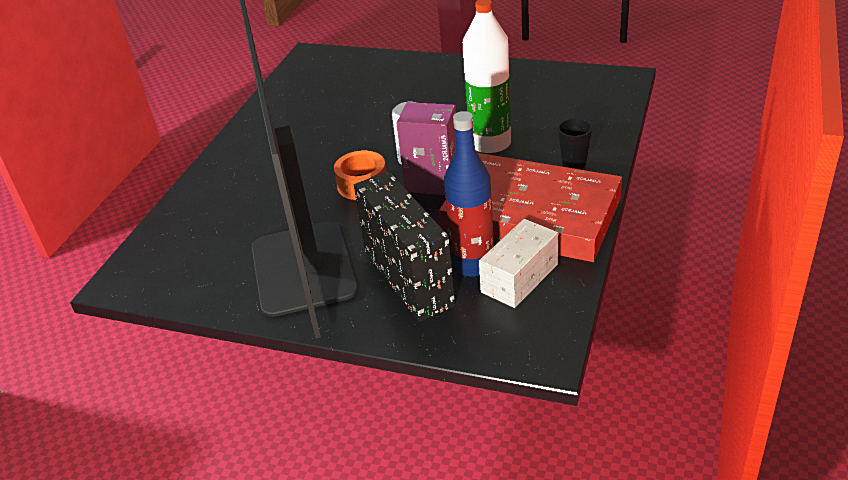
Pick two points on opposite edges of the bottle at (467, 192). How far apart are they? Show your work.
Real span ~ 7.3 cm
Endpoints: (445, 194), (490, 192)
Apparent span = sqrt((490 - 445)**2 + (194 - 192)**2) = 45 px
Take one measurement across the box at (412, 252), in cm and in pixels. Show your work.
Real span ~ 26.4 cm
Endpoints: (359, 182), (453, 305)
Apparent span = sqrt((453 - 359)**2 + (305 - 182)**2) = 155 px
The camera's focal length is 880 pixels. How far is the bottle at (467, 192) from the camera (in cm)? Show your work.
Depth = focal length * real span / apparent span = 880 * 7.3 / 45 = 142.8 cm
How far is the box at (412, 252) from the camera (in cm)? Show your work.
Depth = focal length * real span / apparent span = 880 * 26.4 / 155 = 149.9 cm
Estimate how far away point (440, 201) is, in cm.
170.3
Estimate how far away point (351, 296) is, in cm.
150.9
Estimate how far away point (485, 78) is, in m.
1.71
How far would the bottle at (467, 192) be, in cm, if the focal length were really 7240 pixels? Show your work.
Depth = focal length * real span / apparent span = 7240 * 7.3 / 45 = 1174.5 cm
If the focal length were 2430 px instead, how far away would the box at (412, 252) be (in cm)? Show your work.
Depth = focal length * real span / apparent span = 2430 * 26.4 / 155 = 413.9 cm
